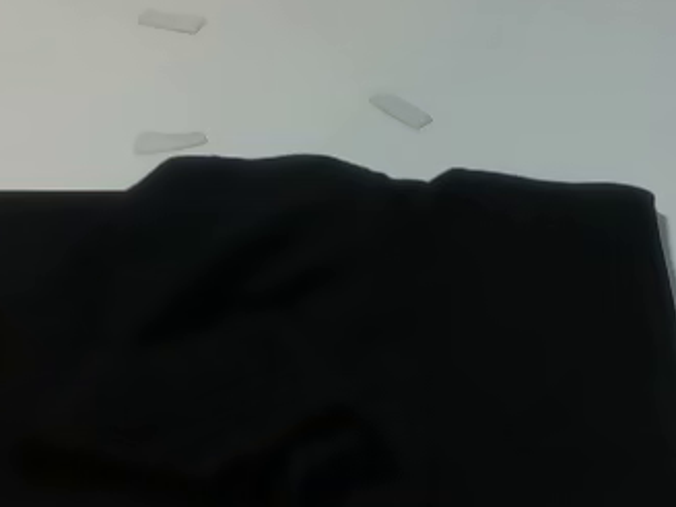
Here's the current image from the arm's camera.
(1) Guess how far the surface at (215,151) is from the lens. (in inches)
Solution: 22.8 in.
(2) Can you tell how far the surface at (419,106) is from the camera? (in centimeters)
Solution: 59.7 cm.
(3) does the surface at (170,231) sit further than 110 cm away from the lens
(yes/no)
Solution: No.
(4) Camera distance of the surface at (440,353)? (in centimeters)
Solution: 45.8 cm.
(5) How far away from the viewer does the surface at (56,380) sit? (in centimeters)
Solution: 45.4 cm.
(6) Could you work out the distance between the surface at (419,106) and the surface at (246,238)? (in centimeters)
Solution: 13.5 cm.
